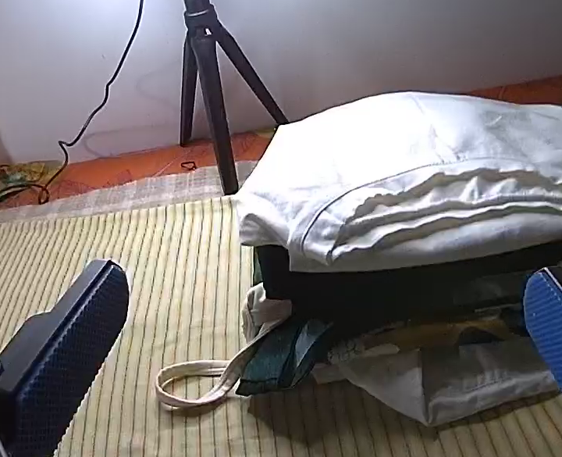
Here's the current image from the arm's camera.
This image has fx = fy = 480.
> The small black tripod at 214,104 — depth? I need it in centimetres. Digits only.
45.6
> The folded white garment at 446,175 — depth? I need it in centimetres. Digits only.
28.5
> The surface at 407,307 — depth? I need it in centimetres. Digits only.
27.5
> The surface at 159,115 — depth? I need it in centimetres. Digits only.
54.8
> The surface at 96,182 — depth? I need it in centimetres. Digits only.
54.1
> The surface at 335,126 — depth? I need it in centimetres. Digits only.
36.5
